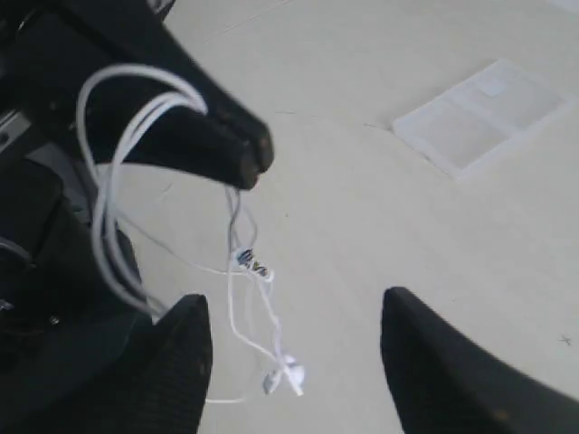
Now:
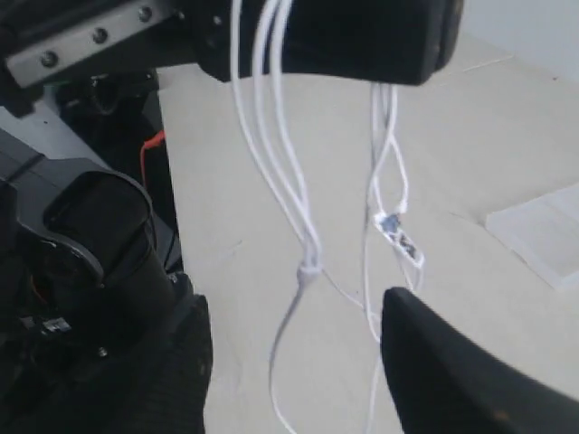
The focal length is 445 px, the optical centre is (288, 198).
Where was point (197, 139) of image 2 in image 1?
hidden
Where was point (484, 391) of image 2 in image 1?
on the gripper
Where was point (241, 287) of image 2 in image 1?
[177, 232]
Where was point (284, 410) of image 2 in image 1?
[235, 334]
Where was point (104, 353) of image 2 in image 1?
[56, 321]
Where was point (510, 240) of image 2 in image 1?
[416, 141]
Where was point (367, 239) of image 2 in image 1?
[289, 162]
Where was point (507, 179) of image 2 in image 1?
[411, 80]
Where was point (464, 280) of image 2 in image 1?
[379, 187]
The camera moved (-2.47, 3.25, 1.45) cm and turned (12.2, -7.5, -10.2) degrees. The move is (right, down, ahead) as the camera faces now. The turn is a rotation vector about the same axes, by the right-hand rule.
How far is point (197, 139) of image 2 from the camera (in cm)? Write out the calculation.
Same point in image 1: hidden, so can't triangulate
Depth by eye: about 81.7 cm
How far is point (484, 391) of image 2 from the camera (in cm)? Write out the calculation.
Same point in image 1: it moves with the camera, so can't triangulate
Depth by eye: about 7.0 cm
